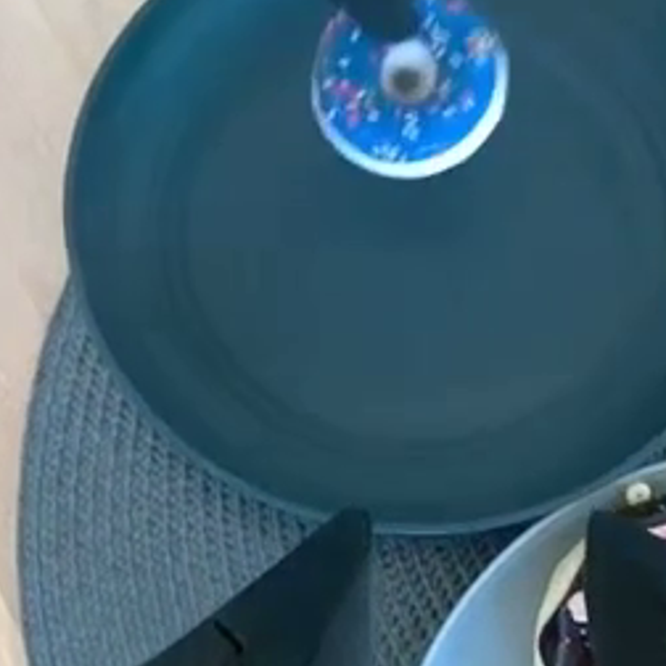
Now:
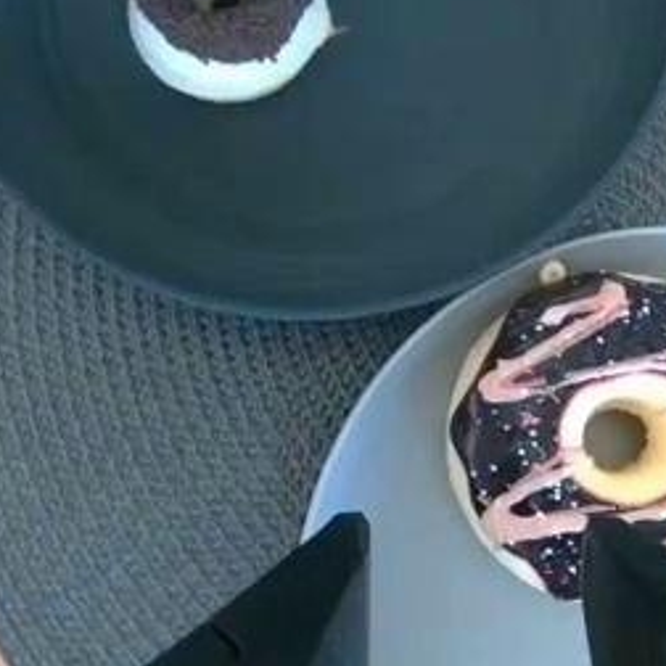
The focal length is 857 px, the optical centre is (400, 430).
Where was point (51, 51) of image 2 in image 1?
[181, 273]
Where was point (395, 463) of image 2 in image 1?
out of view
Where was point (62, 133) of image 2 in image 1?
[186, 347]
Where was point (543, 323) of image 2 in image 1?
hidden
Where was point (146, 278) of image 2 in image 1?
[258, 490]
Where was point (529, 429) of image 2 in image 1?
hidden
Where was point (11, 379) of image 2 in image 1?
[121, 569]
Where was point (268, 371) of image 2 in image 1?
hidden
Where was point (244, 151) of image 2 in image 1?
[349, 366]
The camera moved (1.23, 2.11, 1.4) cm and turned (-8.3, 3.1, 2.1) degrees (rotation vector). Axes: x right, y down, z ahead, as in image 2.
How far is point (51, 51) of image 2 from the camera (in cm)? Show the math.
Match in image 1: (181, 273)
Lens distortion: small
Without the rotation = (181, 273) rotated by (8.3, -3.1, -2.1) degrees = (113, 146)
Shift in y = 146 − 51 = 95 px
Pixels from centre = 146 − 430 = -284 px
Depth = (focal length × move down − pixels from centre × move ahead) ÷ shift = (857 × 2.11 − (-284) × 1.4) ÷ 95 = (1808.27 − (-397.6)) ÷ 95 = 2205.87 ÷ 95 = 23.2 cm
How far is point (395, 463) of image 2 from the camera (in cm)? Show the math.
Match in image 1: out of view, so can't triangulate
Depth by eye ≈ 21.7 cm
